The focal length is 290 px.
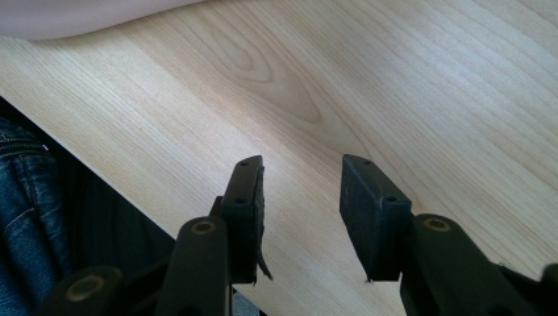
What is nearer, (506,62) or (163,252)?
(506,62)

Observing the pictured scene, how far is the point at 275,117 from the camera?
169mm

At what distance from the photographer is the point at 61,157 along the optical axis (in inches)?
10.07

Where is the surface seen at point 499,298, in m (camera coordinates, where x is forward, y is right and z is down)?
(0.048, 0.038, 0.024)

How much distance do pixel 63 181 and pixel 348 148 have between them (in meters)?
0.252

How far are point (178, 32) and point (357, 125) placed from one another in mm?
117

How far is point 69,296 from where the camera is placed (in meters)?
0.052

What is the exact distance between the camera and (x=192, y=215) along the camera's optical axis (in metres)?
0.181

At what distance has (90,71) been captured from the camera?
173 mm

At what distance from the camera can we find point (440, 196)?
16.8 cm

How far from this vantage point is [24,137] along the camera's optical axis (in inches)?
9.68

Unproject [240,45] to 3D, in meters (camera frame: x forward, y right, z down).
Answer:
(0.164, -0.022, -0.064)

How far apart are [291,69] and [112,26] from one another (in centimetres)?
10.9

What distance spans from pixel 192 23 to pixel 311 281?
172mm

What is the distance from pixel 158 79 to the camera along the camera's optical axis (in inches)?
6.70

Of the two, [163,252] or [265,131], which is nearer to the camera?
[265,131]

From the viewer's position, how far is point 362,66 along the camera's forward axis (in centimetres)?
16.1

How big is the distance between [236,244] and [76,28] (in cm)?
15.3

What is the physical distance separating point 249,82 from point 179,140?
5.5 cm

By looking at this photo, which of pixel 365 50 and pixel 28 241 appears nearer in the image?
pixel 365 50

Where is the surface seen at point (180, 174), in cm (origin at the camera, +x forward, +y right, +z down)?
(17.8, -6.1, 1.0)
